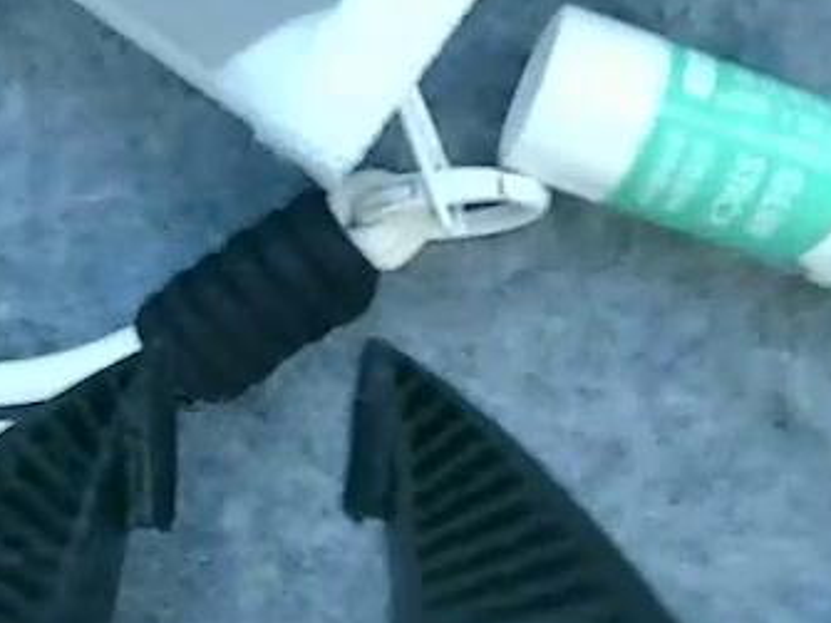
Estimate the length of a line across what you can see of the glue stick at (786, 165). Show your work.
Physical size ≈ 1.9 cm
Opposite edges: (753, 257), (812, 96)
Apparent size = √((812 − 753)² + (257 − 96)²) = 171 px
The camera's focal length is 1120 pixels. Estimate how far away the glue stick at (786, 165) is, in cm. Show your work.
Depth = focal length × physical size ÷ apparent size = 1120 × 1.9 ÷ 171 = 12.4 cm
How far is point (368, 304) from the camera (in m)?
0.145
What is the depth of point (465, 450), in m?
0.110
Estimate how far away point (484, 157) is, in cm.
14.3
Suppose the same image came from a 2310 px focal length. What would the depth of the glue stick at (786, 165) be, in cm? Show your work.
Depth = focal length × physical size ÷ apparent size = 2310 × 1.9 ÷ 171 = 25.7 cm
